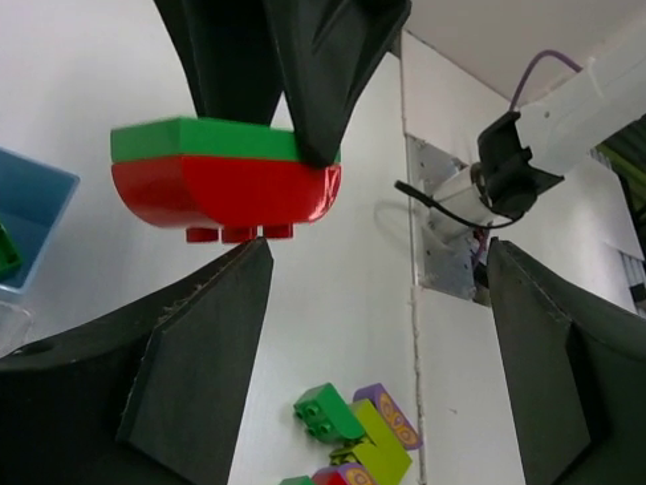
Q: To slide the green brick at pixel (x=179, y=136) to the horizontal centre of the photo, which way should it move, left or right?
A: right
Q: Would the small dark green lego at pixel (x=328, y=417) need a longer hook than the green brick at pixel (x=179, y=136) to pull it in to the camera?
A: yes
